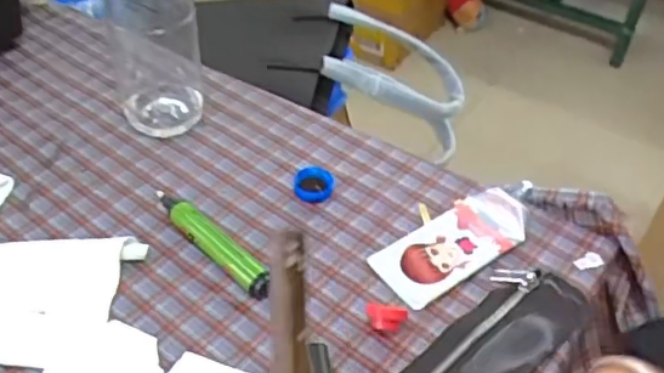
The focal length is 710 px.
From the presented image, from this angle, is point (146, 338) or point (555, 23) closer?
point (146, 338)

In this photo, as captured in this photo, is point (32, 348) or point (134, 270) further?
point (134, 270)

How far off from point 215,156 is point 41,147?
0.14 meters

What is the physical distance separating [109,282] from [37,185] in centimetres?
12.5

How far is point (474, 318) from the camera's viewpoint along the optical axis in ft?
1.51

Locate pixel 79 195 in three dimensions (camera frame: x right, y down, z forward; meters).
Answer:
(-0.191, 0.006, 0.531)

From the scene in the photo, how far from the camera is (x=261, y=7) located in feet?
3.45

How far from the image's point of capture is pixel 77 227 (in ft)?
1.66

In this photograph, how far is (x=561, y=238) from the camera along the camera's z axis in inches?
20.47

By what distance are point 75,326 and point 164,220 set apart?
105mm

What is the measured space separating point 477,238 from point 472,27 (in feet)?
5.60

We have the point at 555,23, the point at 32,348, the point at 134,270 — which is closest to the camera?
the point at 32,348

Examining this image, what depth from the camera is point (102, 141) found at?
0.58 m

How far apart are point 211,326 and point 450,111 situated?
0.64m

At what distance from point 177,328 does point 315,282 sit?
9.6 centimetres

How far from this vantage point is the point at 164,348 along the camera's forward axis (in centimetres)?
43.7

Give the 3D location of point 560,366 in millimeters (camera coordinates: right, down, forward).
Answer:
(141, 111, 441)

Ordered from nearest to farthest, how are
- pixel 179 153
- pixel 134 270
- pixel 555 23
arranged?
pixel 134 270 < pixel 179 153 < pixel 555 23

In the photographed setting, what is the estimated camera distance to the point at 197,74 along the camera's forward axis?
2.117ft

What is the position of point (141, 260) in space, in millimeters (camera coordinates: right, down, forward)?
(-130, 51, 481)

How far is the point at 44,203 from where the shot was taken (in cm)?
52.5

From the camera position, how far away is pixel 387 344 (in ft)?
1.46

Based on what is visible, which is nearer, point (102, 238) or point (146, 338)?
point (146, 338)
